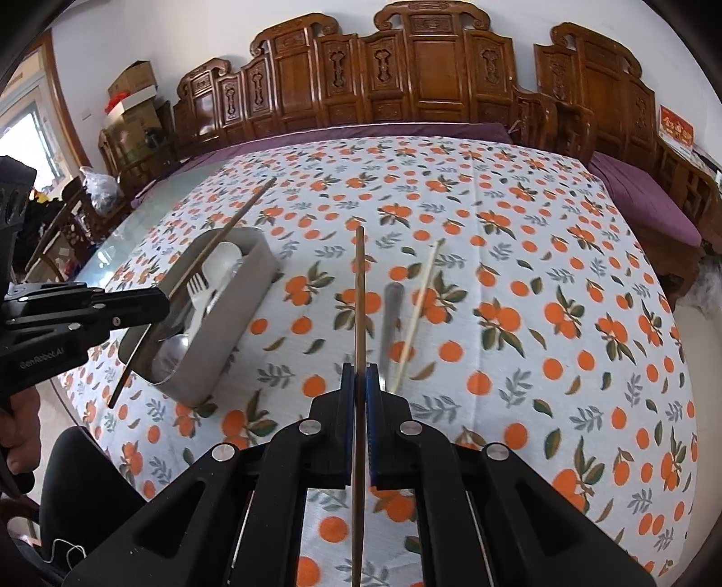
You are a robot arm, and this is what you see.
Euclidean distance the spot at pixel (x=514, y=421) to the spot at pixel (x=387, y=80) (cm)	136
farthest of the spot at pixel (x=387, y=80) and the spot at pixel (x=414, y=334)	spot at pixel (x=387, y=80)
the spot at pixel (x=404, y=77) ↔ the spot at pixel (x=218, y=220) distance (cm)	108
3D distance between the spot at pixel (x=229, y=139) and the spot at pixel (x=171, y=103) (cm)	74
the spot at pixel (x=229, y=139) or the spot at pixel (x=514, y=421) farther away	spot at pixel (x=229, y=139)
